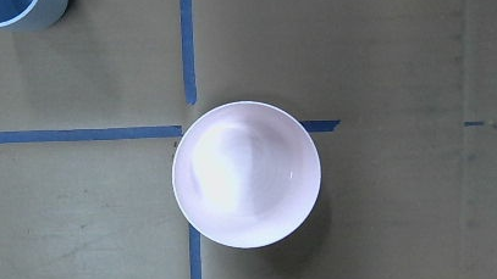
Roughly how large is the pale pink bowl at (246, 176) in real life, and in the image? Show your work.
True size ~ 12.0 cm
Opposite edges: (172, 174), (321, 174)
Size in the image = 321 - 172 = 149 px
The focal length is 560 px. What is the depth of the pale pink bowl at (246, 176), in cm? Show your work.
Depth = focal length * true size / size in the image = 560 * 12.0 / 149 = 45.1 cm
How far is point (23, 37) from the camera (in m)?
0.491
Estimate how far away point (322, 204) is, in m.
0.500
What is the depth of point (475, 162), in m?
0.492
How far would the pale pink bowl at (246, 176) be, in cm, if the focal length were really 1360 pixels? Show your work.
Depth = focal length * true size / size in the image = 1360 * 12.0 / 149 = 109.5 cm
